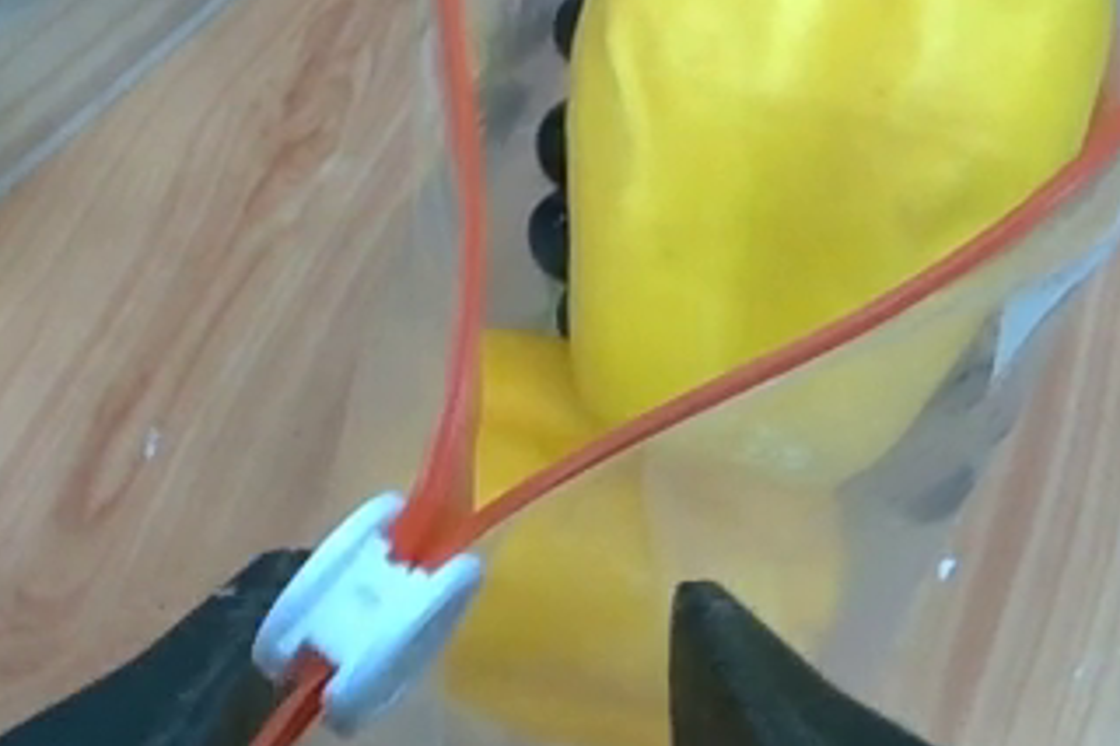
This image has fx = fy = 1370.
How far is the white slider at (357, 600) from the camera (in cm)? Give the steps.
Real size ≈ 1.6 cm
Edges: (309, 562), (431, 661)
Apparent size = sqrt((431 - 309)^2 + (661 - 562)^2) = 157 px
Distance = focal length * real size / apparent size = 1370 * 1.6 / 157 = 14.0 cm
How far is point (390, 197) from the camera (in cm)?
42.4
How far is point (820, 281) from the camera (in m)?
0.173
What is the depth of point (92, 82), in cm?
44.0
